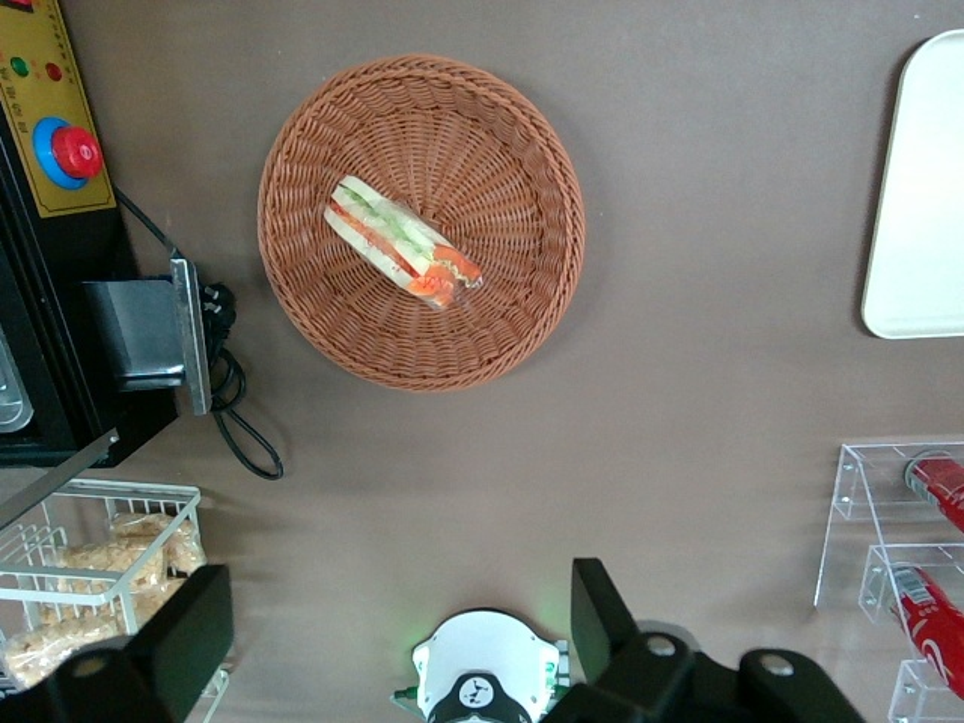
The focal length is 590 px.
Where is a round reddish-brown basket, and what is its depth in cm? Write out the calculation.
Pixel: (514, 302)
Edge pixels: (421, 54), (421, 390)
Apparent span = 390 - 54 = 336 px
Physical span ≈ 29.5 cm
Distance from the camera = focal length * physical span / apparent span = 590 * 29.5 / 336 = 51.8 cm
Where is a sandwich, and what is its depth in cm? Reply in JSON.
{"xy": [404, 240], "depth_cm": 46.4}
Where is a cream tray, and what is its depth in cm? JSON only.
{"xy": [924, 195], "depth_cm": 52.8}
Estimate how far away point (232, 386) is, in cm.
64.5
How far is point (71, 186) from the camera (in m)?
0.507
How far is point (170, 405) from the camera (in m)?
0.647
